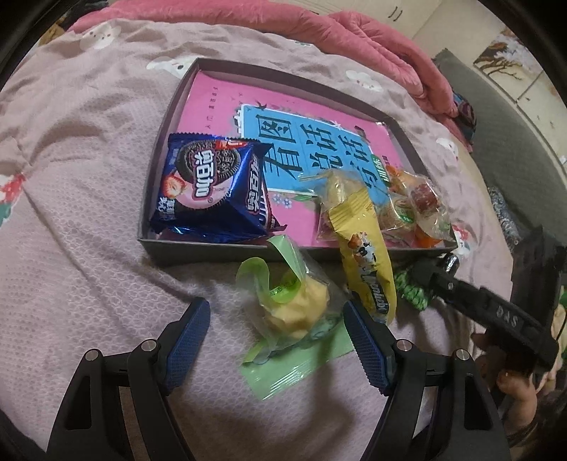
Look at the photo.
Distance of the spot at x=425, y=128 relative to the spot at x=391, y=91 (mm)?
124 mm

How far does the camera sit from the spot at x=424, y=217 (mm)?
164 mm

Estimate depth: the spot at x=424, y=209. (Unit: mm)
162 mm

